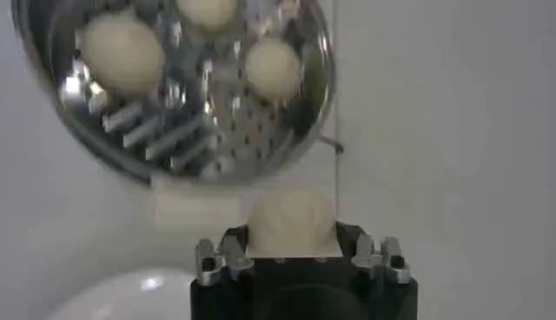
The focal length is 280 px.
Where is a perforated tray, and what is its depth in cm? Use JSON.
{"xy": [208, 130], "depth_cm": 33.0}
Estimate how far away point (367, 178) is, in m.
0.596
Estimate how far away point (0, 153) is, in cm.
35.9
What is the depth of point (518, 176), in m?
0.803
